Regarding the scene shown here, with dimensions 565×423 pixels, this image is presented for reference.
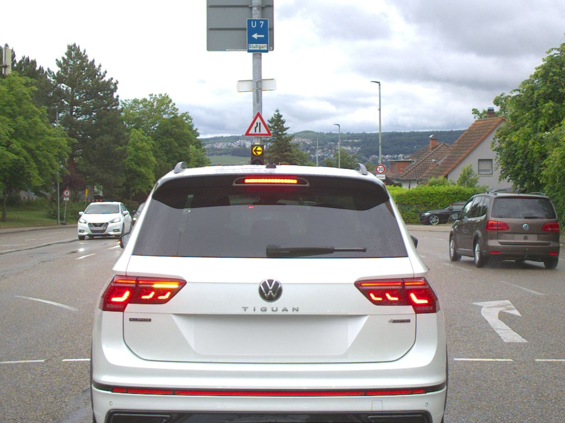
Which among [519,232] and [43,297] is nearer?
[43,297]

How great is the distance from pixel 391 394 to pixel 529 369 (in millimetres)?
5334

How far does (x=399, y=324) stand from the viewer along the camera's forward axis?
5.65m

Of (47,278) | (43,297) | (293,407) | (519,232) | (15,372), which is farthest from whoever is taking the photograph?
(519,232)

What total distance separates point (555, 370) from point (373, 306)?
5521 mm

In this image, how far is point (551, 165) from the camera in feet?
154

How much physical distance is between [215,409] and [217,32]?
31023mm

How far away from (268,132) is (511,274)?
45.5 feet

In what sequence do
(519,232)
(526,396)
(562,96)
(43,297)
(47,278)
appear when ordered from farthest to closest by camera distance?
(562,96) → (519,232) → (47,278) → (43,297) → (526,396)

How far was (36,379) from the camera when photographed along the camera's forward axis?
10053 mm

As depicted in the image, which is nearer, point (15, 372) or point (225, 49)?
point (15, 372)

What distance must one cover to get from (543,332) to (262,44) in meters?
23.2

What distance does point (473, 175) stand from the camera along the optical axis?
76.1m

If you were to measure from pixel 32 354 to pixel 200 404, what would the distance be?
635cm

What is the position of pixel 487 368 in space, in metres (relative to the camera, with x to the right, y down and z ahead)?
(1.80, 1.37, 10.60)

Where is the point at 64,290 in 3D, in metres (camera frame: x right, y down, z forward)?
(-3.49, 1.26, 19.43)

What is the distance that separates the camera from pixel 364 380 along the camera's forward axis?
556 centimetres

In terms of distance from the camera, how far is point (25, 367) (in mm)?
10755

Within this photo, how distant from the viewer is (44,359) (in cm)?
1118

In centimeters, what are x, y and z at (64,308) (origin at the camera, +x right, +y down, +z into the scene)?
(-299, 132, 1665)

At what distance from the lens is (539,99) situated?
4827cm

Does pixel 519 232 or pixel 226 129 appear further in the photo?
pixel 226 129

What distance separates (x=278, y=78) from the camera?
3592 centimetres
